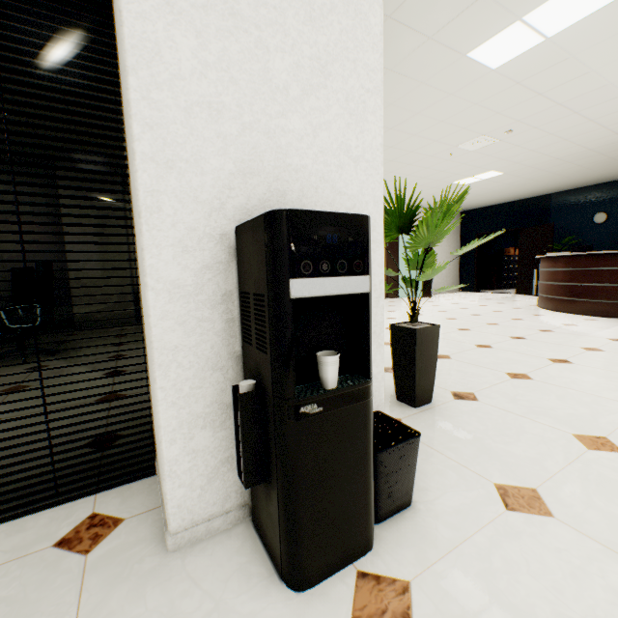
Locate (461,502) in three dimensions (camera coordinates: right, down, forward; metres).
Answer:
(0.61, 0.78, 1.24)

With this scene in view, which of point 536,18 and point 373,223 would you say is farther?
point 536,18

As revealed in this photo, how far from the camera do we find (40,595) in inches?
36.5

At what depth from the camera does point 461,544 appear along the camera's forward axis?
105 cm

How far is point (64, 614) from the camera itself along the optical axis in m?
0.87

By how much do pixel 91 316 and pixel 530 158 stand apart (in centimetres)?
902

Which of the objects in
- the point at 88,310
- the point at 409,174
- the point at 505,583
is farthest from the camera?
the point at 409,174

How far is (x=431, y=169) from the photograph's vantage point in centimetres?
652

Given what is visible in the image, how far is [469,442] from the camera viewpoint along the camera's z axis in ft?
5.44

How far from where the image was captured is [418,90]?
11.8 ft

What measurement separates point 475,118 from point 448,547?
16.9ft

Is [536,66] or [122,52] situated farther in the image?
[536,66]

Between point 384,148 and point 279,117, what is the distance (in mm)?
4867

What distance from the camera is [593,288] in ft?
17.7

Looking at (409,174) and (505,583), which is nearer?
(505,583)

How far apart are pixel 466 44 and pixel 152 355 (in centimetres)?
380

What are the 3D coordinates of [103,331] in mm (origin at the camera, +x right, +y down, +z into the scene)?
(-3668, 406, 5523)

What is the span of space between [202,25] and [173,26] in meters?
0.09

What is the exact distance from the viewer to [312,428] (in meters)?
0.87

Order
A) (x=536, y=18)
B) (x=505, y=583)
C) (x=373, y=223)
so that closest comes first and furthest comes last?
1. (x=505, y=583)
2. (x=373, y=223)
3. (x=536, y=18)

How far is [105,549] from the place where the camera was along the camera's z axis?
3.53 feet

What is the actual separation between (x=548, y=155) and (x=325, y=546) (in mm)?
7699

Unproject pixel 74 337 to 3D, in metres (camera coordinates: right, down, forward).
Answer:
(-3.84, 0.47, 5.06)
